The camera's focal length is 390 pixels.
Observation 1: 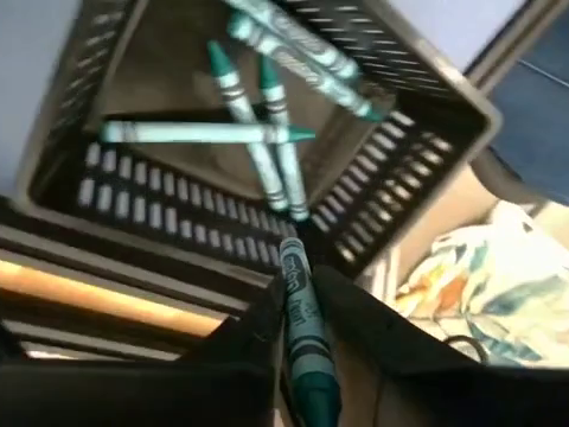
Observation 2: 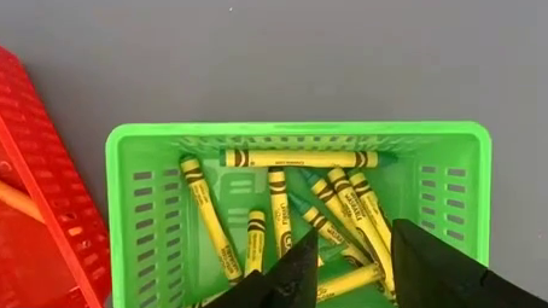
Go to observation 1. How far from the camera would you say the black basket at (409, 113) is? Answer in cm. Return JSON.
{"estimate_cm": 19.4}
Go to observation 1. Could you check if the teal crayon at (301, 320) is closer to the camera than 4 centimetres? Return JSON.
{"estimate": false}
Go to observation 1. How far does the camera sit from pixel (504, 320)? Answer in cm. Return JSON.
{"estimate_cm": 152.0}
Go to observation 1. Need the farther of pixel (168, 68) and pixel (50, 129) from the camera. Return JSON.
{"estimate": "pixel (168, 68)"}
